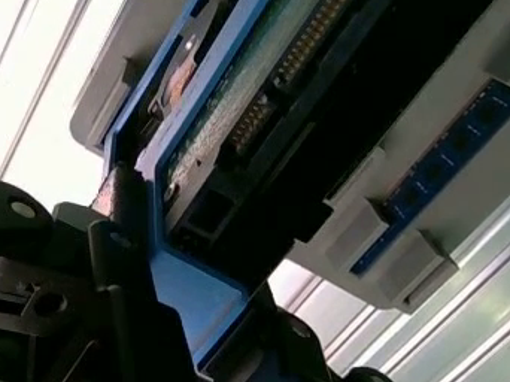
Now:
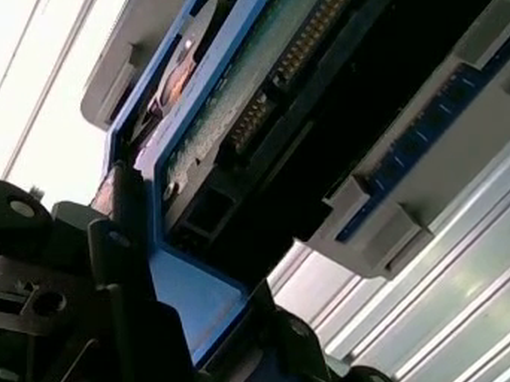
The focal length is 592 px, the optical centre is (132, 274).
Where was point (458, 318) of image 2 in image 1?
[481, 349]
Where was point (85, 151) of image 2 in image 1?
[76, 173]
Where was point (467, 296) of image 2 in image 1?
[495, 322]
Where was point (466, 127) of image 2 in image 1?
[495, 147]
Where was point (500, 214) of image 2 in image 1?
out of view
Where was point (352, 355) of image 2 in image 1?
out of view
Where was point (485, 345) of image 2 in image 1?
[509, 377]
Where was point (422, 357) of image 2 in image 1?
out of view
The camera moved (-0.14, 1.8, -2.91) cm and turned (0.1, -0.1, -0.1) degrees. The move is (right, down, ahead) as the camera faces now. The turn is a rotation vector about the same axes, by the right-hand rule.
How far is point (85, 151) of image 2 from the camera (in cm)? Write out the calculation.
Match in image 1: (76, 173)
Lens distortion: small
Corrected for the turn = (76, 173) rotated by (-0.1, 0.1, 0.1) degrees = (77, 174)
Parallax in y = 174 - 151 = 23 px
Pixels from centre = 174 - 274 = -100 px
Depth = (focal length * move down - pixels from centre * move ahead) / parallax = (592 * 1.8 - (-100) * (-2.91)) / 23 = (1065.6 - 291) / 23 = 774.6 / 23 = 33.7 cm
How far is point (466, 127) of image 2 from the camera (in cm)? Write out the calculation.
Match in image 1: (495, 147)
Lens distortion: small
Corrected for the turn = (495, 147) rotated by (-0.1, 0.1, 0.1) degrees = (497, 149)
Parallax in x = 497 - 466 = 31 px
Pixels from centre = 497 - 132 = 365 px
Depth = (focal length * move right - pixels from centre * move ahead) / parallax = (592 * (-0.14) - 365 * (-2.91)) / 31 = (-82.88 - (-1062.15)) / 31 = 979.27 / 31 = 31.6 cm
